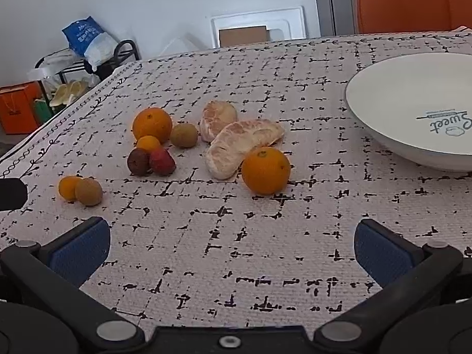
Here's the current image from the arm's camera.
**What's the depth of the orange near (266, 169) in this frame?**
roughly 28.7 cm

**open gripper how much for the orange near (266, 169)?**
roughly 3.8 cm

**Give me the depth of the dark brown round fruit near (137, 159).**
roughly 35.3 cm

